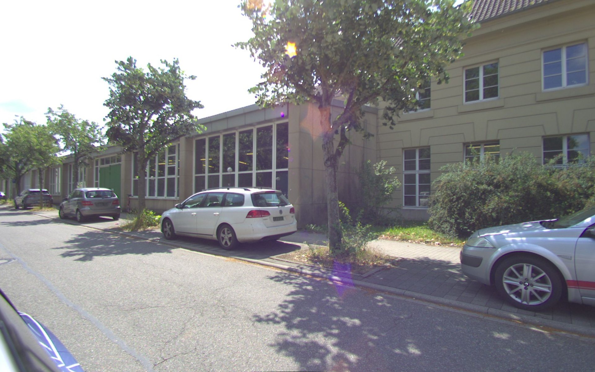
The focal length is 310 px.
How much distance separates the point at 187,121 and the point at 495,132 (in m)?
12.2

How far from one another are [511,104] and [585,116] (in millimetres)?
2202

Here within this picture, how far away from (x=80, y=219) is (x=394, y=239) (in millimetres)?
14005

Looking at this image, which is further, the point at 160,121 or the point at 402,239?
the point at 160,121

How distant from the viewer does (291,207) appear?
310 inches

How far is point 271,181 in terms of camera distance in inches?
482

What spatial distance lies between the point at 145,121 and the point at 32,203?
20198mm

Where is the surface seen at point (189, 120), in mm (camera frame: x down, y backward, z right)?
(-2552, -12506, -4196)

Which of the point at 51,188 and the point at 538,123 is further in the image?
the point at 51,188

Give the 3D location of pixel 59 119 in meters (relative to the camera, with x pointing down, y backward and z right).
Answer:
(-3.58, -17.29, -13.08)

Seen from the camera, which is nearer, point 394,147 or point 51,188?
point 394,147

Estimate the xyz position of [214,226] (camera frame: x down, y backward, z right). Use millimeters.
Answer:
(1000, -7653, -1932)

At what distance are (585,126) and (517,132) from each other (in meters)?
1.88

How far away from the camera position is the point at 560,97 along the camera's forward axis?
10840mm

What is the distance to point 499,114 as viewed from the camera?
1201 cm

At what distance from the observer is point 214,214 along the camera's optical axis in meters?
7.68

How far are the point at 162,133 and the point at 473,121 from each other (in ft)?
41.6

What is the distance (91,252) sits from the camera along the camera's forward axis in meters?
7.75

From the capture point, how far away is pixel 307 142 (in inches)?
436

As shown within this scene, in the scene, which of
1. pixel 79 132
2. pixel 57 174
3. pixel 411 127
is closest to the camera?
pixel 411 127

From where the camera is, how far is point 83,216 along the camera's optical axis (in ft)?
47.4

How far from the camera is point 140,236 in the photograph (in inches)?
402

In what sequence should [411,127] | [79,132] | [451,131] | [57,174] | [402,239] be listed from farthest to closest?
1. [57,174]
2. [79,132]
3. [411,127]
4. [451,131]
5. [402,239]
